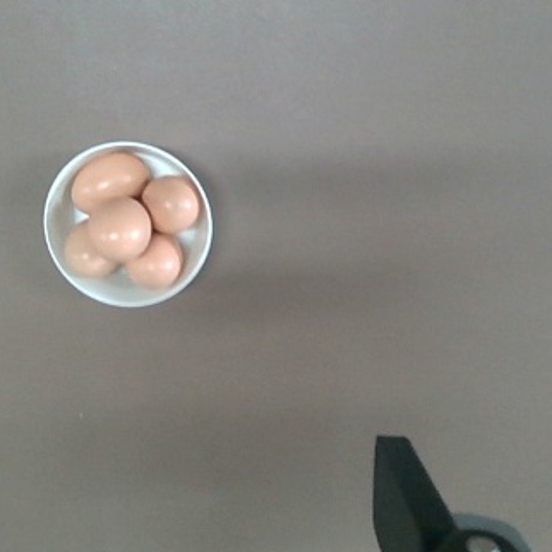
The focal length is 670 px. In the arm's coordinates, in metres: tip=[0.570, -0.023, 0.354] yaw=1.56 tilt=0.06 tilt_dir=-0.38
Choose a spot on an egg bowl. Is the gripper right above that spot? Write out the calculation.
Egg bowl: pixel (114, 288)
Where the gripper would land: (222, 208)
Error right in the picture ≈ -0.079 m
Error up in the picture ≈ -0.054 m
Picture right, in the arm's axes = (cos(yaw), sin(yaw)) = (cos(1.56), sin(1.56)) = (0.011, 1.000)
Picture up, in the arm's axes = (-sin(yaw), cos(yaw)) = (-1.000, 0.011)
Move = error right × picture right + error up × picture up = -0.079 × (0.011, 1.000) + (-0.054) × (-1.000, 0.011) = (0.053, -0.080) m
Target = tip + move = (0.570, -0.023) + (0.053, -0.080) = (0.623, -0.103) m
Distance to move = √(0.053² + (-0.080)²) = 0.096 m
Lined up (within 0.02 m)? 0.096 ≥ 0.02, so no
